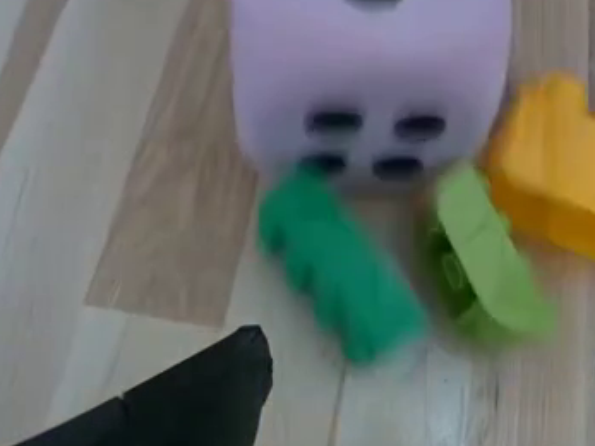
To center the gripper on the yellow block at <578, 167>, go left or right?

right

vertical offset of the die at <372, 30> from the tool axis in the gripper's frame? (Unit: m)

up by 0.06 m

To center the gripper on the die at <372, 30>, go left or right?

left

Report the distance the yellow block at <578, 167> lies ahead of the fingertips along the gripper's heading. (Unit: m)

0.10 m

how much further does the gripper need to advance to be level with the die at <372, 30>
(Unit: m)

0.06 m

